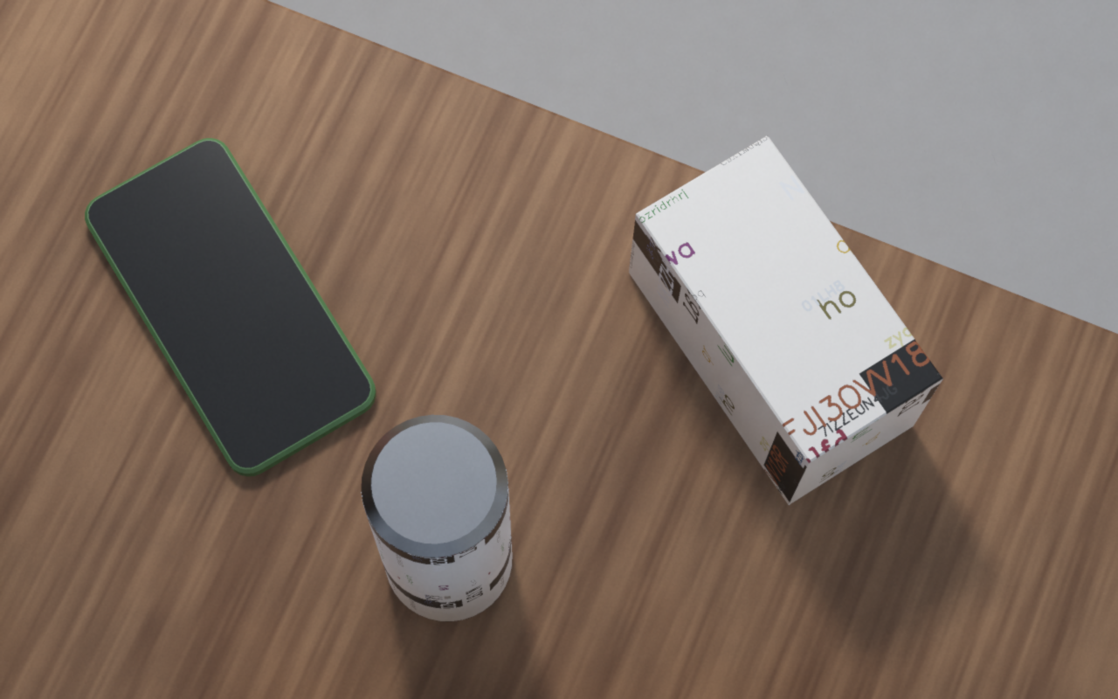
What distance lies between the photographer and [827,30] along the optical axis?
1764 millimetres

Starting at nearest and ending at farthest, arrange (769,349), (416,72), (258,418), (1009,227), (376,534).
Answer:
1. (376,534)
2. (769,349)
3. (258,418)
4. (416,72)
5. (1009,227)

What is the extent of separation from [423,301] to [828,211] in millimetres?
853

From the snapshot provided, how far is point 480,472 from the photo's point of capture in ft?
2.468

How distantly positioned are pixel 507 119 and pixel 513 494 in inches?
6.82

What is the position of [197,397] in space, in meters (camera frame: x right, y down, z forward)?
(-0.154, 0.021, 0.891)

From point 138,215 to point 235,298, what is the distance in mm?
59

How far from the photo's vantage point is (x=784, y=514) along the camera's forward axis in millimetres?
886

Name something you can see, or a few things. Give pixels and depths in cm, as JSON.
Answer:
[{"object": "phone", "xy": [230, 307], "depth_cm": 90.3}, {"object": "box", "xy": [780, 319], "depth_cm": 83.8}]

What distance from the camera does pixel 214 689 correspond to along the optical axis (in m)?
0.861

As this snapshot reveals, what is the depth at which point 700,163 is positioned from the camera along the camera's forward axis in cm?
172.6

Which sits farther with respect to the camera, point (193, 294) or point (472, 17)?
point (472, 17)

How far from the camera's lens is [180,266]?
90.9cm

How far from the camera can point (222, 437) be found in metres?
0.886

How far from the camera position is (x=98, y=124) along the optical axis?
3.077ft

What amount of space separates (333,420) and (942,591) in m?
0.267

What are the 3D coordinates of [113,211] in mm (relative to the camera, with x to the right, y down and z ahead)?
(-195, -60, 916)

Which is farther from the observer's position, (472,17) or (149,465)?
(472,17)
